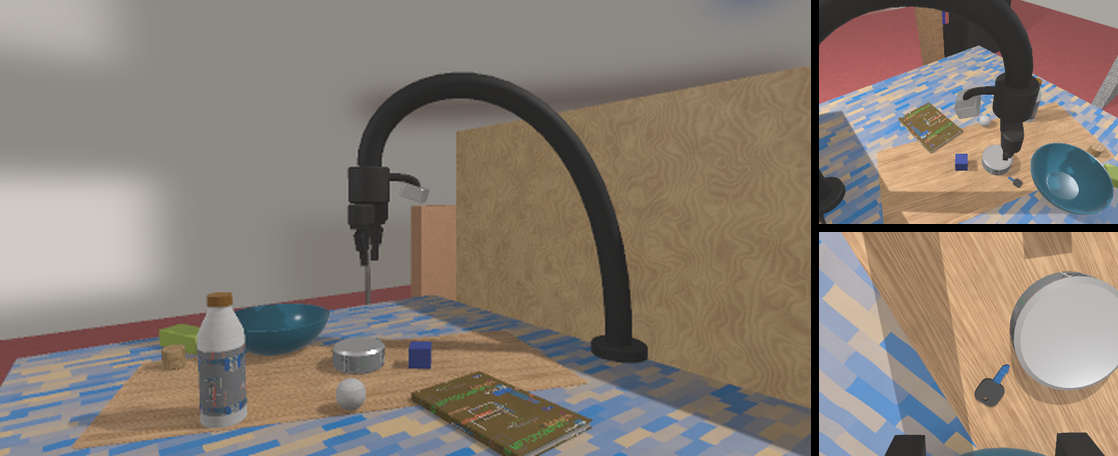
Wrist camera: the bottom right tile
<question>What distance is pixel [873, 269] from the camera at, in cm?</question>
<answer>26.4</answer>
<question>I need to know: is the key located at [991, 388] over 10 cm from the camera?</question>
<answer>Yes.</answer>
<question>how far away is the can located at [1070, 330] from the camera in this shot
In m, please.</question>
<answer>0.243</answer>
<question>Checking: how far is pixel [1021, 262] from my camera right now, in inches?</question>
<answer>10.4</answer>
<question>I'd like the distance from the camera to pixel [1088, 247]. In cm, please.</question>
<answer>26.0</answer>
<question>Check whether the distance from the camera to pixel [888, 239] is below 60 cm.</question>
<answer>Yes.</answer>
